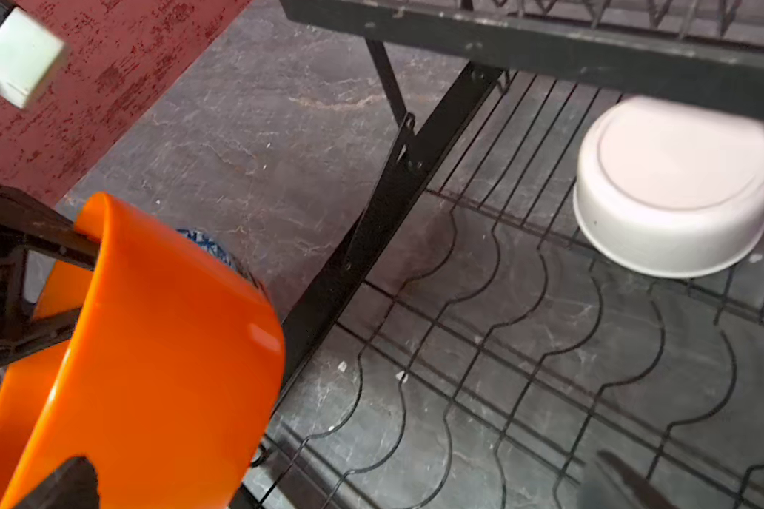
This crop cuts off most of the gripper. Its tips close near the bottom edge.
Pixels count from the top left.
To be in line with the orange bowl at (137, 370), the fingertips should slide 0.055 m left.
The distance between the lens and the orange bowl at (137, 370) is 0.139 m.
